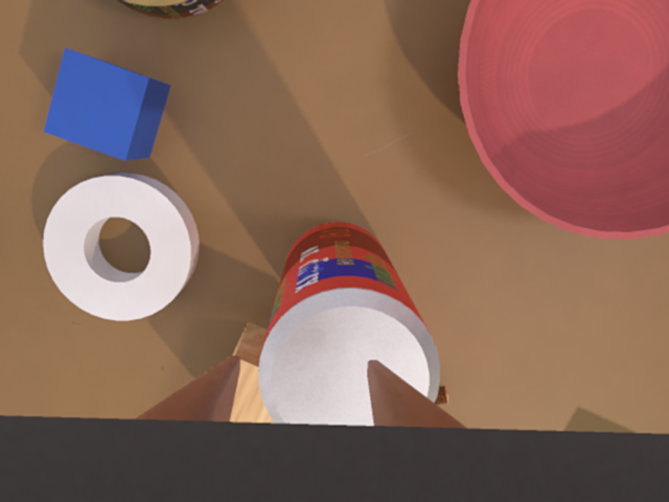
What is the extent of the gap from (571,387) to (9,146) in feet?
1.03

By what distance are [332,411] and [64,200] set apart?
0.575 ft

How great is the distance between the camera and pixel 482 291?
0.30 meters

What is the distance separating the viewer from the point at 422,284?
0.977 feet

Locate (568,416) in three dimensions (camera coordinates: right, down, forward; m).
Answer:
(0.126, 0.089, 0.314)

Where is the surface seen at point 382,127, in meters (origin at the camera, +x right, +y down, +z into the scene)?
(0.023, -0.060, 0.282)

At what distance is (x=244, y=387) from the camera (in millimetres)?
255

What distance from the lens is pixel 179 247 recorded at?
0.891ft

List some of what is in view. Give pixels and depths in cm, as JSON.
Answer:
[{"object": "bowl", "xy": [616, 108], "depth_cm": 27.9}, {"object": "cube", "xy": [106, 107], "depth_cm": 24.1}, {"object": "can", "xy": [340, 331], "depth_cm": 16.1}]

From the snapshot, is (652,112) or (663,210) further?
(652,112)

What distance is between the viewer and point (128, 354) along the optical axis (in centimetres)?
30.2

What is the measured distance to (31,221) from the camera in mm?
286

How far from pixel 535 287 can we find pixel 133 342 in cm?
21.1

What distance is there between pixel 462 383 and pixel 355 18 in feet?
0.63

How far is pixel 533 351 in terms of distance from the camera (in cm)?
30.7

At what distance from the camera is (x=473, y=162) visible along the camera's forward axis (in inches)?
11.26
